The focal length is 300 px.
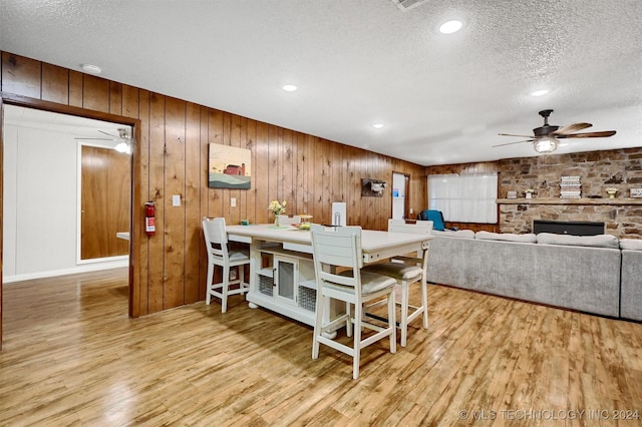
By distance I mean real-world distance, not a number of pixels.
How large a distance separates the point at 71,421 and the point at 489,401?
2.37 metres

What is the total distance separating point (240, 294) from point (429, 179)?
23.3 feet

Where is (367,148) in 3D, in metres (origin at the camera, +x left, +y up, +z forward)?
(-1.00, 1.38, 6.32)

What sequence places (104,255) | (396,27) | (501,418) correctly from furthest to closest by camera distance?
(104,255) > (396,27) > (501,418)

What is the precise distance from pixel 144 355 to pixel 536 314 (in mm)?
3849

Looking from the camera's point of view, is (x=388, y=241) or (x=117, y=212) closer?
(x=388, y=241)

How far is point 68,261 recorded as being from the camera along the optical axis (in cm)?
495

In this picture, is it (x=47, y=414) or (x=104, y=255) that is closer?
(x=47, y=414)

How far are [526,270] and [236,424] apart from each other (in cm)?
359

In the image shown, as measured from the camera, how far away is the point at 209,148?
3.68 m

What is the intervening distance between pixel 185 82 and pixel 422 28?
2.26 m

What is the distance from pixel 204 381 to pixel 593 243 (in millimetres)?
4093

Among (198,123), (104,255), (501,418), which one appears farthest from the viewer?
(104,255)

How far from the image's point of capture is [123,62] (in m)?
2.55

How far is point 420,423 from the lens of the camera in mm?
1602

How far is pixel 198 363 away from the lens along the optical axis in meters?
2.21

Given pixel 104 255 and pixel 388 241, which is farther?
pixel 104 255

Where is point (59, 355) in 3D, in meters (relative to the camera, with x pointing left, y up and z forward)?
(2.04, -1.11, 2.31)

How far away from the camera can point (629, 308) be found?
305cm

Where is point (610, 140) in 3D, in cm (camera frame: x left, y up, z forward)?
(-521, 131, 533)

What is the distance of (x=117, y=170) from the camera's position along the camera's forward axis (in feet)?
18.1

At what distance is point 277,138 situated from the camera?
454 cm

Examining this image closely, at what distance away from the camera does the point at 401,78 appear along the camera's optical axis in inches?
112
